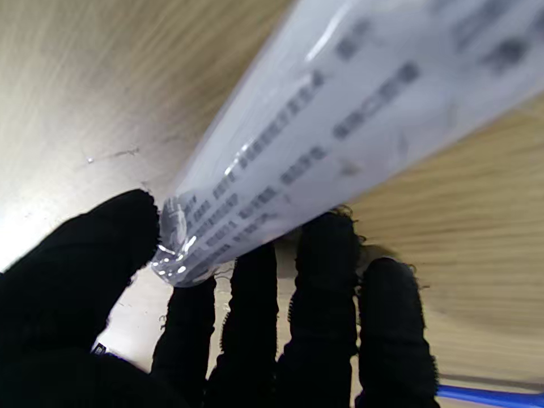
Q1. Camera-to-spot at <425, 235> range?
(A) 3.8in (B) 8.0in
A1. A

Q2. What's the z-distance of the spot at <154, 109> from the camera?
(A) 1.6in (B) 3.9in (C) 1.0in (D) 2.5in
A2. B

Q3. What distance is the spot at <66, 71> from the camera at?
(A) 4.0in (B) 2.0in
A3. A

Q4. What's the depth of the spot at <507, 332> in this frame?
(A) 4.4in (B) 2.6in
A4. A

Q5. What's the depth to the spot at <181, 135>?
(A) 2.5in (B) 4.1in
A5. B

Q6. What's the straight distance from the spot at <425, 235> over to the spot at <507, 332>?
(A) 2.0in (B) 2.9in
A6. A

